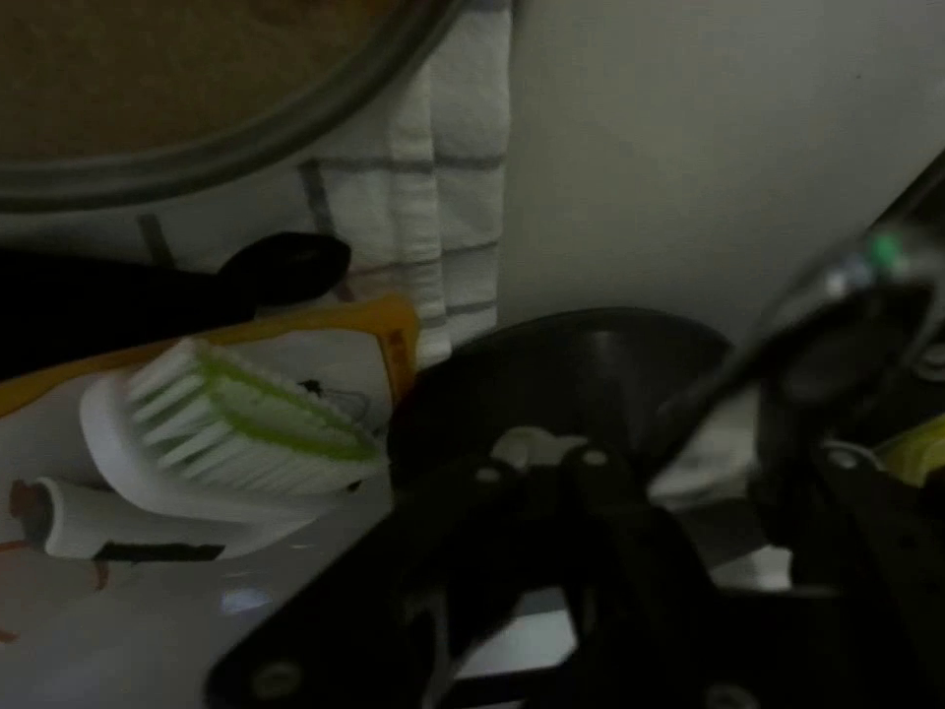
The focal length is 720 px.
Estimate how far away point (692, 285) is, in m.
0.290
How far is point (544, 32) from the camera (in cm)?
18.7
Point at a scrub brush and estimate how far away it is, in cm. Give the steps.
Location: (219, 444)
Edges: (192, 517), (263, 370)
Apparent size = √((263 − 192)² + (517 − 370)²) = 163 px
Actual size ≈ 3.9 cm
Distance = focal length × actual size / apparent size = 720 × 3.9 / 163 = 17.2 cm
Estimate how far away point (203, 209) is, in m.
0.156
